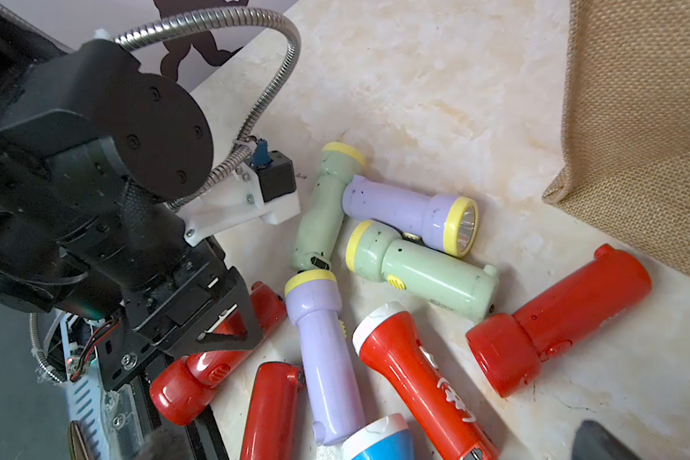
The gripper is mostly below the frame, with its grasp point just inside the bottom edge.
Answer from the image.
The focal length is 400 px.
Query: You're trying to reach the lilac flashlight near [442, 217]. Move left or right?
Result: Right, I think.
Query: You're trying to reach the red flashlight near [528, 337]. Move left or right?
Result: Right, I think.
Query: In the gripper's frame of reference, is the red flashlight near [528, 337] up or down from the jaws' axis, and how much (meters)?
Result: It's 0.08 m down in the gripper's frame.
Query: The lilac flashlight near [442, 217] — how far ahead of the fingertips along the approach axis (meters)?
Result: Roughly 0.22 m ahead of the tips.
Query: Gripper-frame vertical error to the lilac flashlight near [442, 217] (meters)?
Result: Move 0.05 m down.
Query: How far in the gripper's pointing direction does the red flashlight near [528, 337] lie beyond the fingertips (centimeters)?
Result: Approximately 13 cm.
